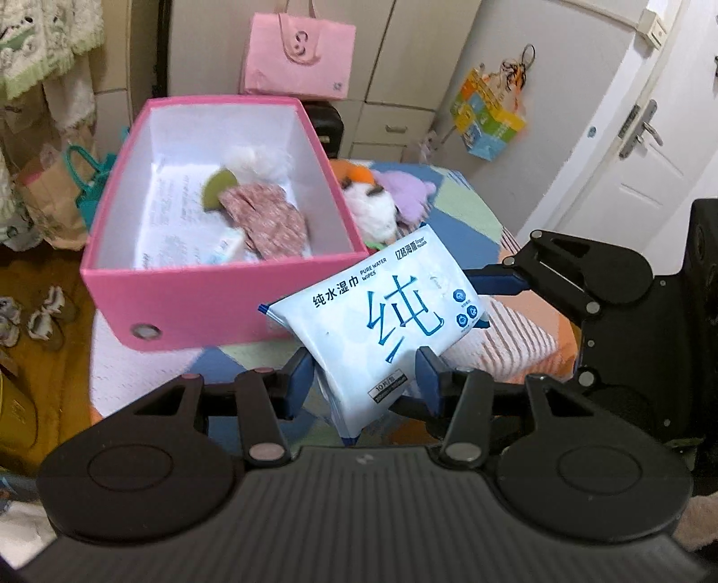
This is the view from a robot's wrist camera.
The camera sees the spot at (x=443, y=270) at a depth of 19.7 centimeters.
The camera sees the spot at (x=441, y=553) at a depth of 3.4 centimeters.
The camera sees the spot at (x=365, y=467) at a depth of 5.4 centimeters.
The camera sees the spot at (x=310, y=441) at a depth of 24.3 centimeters.
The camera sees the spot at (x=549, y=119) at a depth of 79.7 centimeters.
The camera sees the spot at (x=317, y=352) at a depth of 15.2 centimeters.
